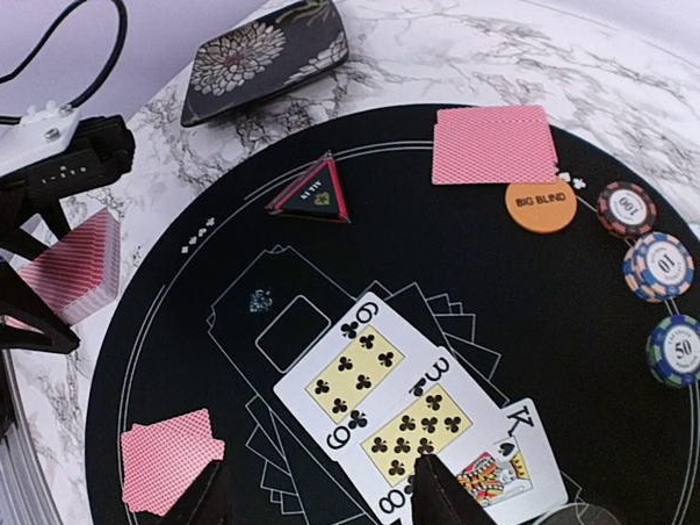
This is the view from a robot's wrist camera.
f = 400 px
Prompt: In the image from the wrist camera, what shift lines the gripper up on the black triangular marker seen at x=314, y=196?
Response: left 0.004 metres; up 0.011 metres

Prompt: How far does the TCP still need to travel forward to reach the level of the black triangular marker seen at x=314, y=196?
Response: 0.231 metres

